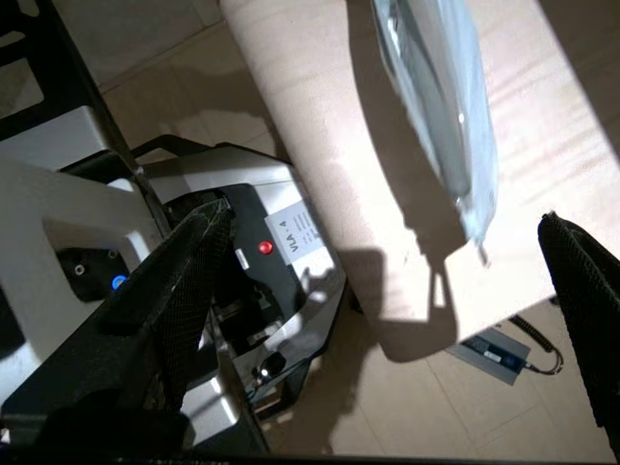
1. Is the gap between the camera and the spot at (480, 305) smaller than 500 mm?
Yep
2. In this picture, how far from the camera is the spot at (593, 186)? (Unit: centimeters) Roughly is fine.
28 cm
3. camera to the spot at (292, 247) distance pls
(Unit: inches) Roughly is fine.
32 in
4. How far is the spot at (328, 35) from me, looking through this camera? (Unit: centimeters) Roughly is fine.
30 cm
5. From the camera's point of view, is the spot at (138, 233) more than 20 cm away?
Yep
